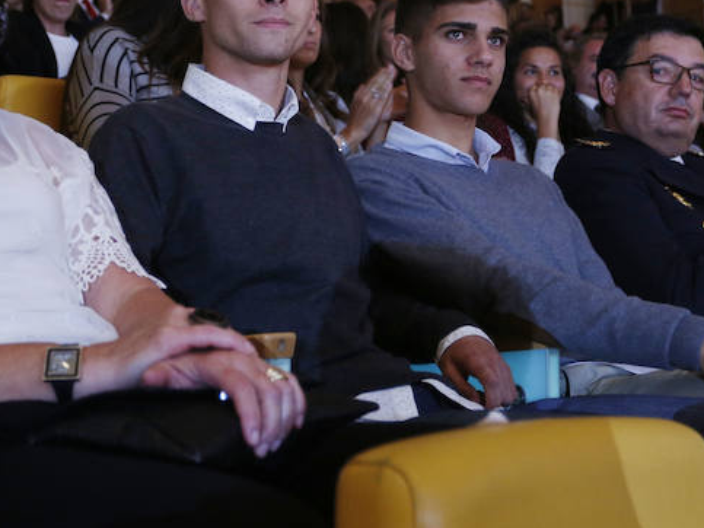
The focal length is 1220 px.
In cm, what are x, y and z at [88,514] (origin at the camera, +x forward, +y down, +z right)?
(94, 19, -21)

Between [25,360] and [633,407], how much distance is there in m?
0.94

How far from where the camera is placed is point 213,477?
3.26 feet

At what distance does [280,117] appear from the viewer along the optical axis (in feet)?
6.13

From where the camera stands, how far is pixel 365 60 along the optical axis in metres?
3.45

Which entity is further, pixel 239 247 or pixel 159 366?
pixel 239 247

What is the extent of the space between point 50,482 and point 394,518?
342 mm

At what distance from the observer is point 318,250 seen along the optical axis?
176cm

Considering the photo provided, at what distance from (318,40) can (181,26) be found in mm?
766

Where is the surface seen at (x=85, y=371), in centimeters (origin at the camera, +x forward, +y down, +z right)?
(115, 10, -25)

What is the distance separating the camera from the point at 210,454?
3.46 feet

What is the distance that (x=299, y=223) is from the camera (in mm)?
1750

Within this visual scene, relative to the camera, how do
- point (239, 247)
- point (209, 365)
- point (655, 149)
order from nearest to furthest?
point (209, 365), point (239, 247), point (655, 149)

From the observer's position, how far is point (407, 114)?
2294mm

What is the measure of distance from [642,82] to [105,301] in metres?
1.48

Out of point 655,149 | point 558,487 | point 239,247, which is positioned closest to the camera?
point 558,487

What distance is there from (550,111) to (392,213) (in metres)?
1.44

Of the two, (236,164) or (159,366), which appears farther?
(236,164)

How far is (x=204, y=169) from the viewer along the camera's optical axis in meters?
1.71

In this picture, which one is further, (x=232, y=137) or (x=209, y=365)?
(x=232, y=137)

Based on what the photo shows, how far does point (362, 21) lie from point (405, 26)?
1.28 m

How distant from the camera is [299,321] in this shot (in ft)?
5.58

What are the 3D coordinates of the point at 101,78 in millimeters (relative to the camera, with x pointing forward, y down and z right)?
(2456, -382, -515)
